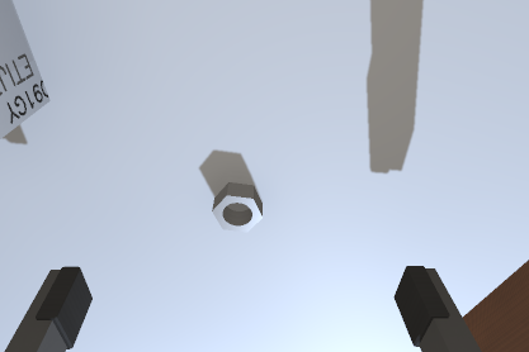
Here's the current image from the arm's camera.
**Question:** State the lateral offset of the point at 367,333 with respect to the gripper tips.
**Answer:** Right: 2.5 in.

**Question:** How far is the nut from where the fingertips are?
**Answer:** Roughly 1.0 in.

**Question:** Is the point at 184,14 sitting left or right of the fingertips?
**Answer:** Left.

**Question:** How much do the fingers need to go left or right to get in line with the point at 495,120?
**Answer:** Right: 3.2 in.

**Question:** I need the approach-axis distance from the fingertips to the point at 367,333.
**Answer:** Roughly 0.9 in.

**Question:** Along the approach direction, how far must the gripper still advance to reach the point at 184,14?
**Answer:** Roughly 1.1 in.

